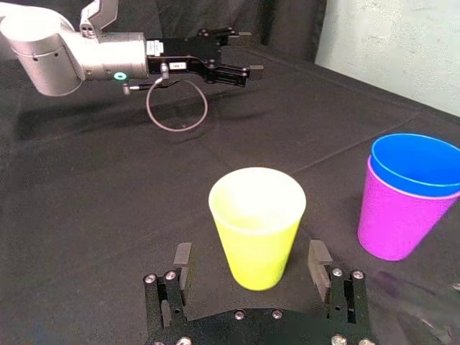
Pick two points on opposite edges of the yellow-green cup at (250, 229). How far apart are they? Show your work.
Physical size ≈ 5.7 cm
Opposite edges: (220, 240), (303, 212)
Size in the image = √((303 − 220)² + (240 − 212)²) = 88 px
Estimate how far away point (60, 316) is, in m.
0.214
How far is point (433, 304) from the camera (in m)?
0.207
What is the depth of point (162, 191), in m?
0.322
